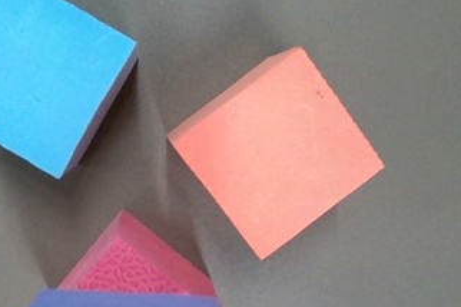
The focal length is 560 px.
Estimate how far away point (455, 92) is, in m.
0.27
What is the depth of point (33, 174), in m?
0.28
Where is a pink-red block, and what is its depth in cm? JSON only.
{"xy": [130, 258], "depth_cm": 22.3}
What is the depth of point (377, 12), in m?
0.27
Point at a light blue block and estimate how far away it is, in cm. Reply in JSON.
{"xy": [37, 69], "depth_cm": 21.2}
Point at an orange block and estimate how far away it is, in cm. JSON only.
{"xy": [277, 148], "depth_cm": 21.7}
